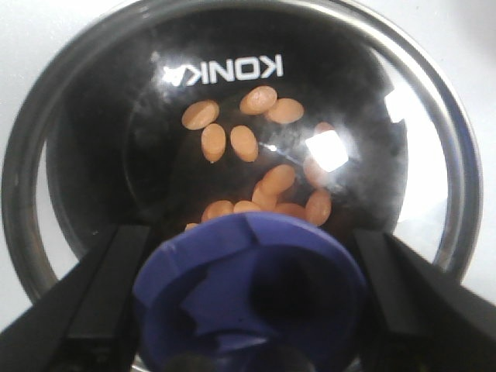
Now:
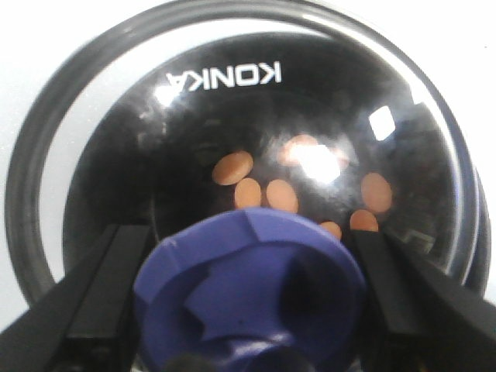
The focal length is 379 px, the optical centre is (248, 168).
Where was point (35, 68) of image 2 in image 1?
[14, 21]
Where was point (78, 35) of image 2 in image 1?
out of view
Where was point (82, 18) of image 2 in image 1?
out of view
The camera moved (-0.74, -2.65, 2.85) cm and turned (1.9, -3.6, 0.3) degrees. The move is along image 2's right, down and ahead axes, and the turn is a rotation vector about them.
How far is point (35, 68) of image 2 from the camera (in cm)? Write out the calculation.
Same point in image 1: (14, 21)
Lens distortion: small
With the camera's turn undone = (14, 21) rotated by (-1.9, 3.6, -0.3) degrees = (48, 41)
Shift in y = 41 − 68 = -27 px
Pixels from centre = 41 − 168 = -127 px
Depth = (focal length × move down − pixels from centre × move ahead) / shift = (379 × (-2.65) − (-127) × 2.85) / (-27) = (-1004.35 − (-361.95)) / (-27) = -642.4 / (-27) = 23.8 cm
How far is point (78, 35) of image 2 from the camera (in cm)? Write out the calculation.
Same point in image 1: out of view, so can't triangulate
Depth ≈ 23.3 cm
